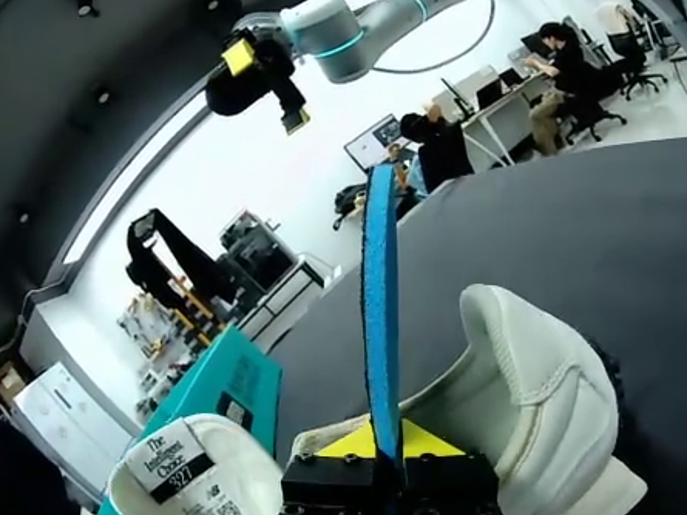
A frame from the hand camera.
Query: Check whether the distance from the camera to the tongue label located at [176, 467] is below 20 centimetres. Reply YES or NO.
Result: YES
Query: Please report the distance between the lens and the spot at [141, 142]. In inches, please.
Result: 97.8 inches or so.
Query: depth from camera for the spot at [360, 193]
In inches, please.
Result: Looks like 113.3 inches.
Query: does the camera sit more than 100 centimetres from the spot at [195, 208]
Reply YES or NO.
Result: YES
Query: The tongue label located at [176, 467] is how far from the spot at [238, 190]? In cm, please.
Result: Roughly 307.8 centimetres in a straight line.
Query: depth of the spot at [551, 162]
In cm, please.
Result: Its depth is about 46.8 centimetres.
